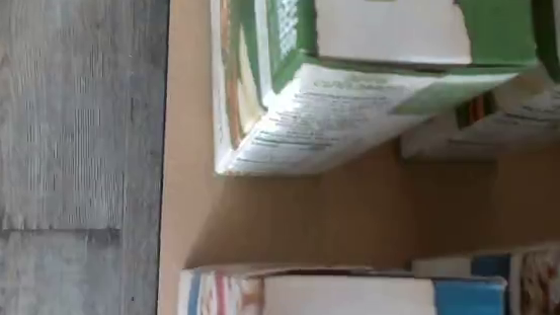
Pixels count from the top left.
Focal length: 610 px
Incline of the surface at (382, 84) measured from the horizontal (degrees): 90 deg
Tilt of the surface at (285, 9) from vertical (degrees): 6 deg
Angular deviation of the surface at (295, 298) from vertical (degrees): 85 deg
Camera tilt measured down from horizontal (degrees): 75 deg
